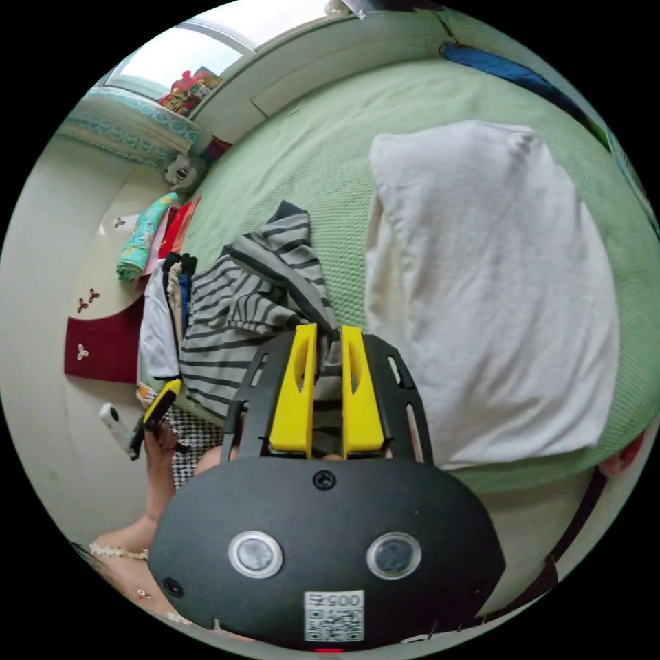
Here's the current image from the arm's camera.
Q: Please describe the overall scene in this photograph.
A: The photograph is a circular fisheye view of a bed with a green cover, on which a white cloth item and a grey and black striped garment are lying. A black gripper device with yellow jaws occupies the foreground, and a person's arm is visible at the lower left. Other fabric items are gathered on the left, and a window is visible at the upper left.
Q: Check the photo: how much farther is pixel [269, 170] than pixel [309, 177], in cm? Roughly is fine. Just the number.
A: 11
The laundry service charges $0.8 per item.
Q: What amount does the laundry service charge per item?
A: $0.8 per item
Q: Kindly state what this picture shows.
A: The picture shows a black gripper with yellow jaws positioned in front of clothing and fabric laid out on a bed.
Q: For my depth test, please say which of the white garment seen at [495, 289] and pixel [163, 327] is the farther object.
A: pixel [163, 327]
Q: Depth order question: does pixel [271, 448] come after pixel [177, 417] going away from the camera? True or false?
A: False
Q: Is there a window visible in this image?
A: Yes, a window is visible in the image.
